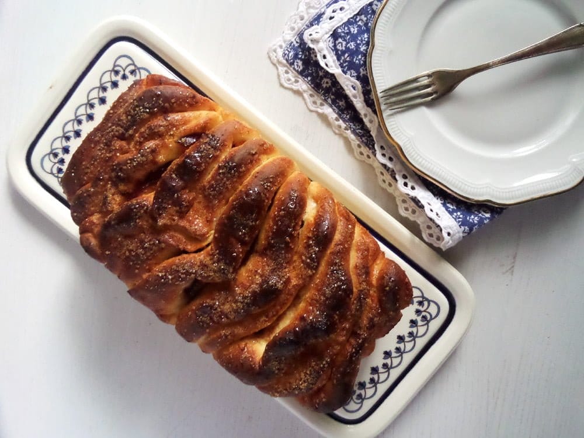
Prompt: Need the farther of the fork tine at (409,101) and the pull apart bread from the camera.
Response: The fork tine.

Prompt: need distance the fork tine at (409,101) to the pull apart bread at (232,243)
Response: Approximately 7.4 in.

Prompt: the pull apart bread how wide
Response: Approximately 5.4 in.

Prompt: How long is the fork tine at (409,101) please?
Response: Approximately 1.7 in.

Prompt: How big is the pull apart bread along its longest side?
Response: Approximately 9.5 in.

